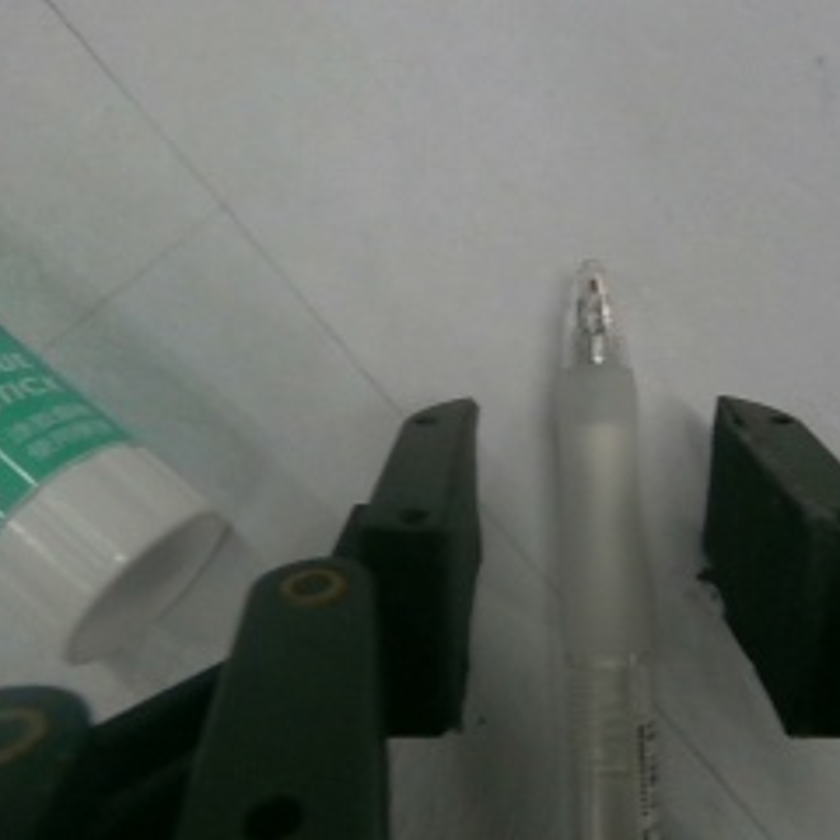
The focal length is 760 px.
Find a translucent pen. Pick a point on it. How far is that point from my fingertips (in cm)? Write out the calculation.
Where the fingertips would meet: at (587, 463), depth ≈ 11.2 cm
Translucent pen: at (603, 544), depth ≈ 10.3 cm
Ahead = object depth − fingertip depth = 10.3 − 11.2 = -0.9 cm
Right of the fingertips ≈ 0.1 cm
Down from the fingertips ≈ 1.0 cm
Distance = √(ahead² + right² + down²) = √((-0.9)² + 0.1² + 1.0²) = 1.3 cm
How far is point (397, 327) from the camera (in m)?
0.116
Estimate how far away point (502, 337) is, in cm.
11.6
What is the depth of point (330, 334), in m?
0.116
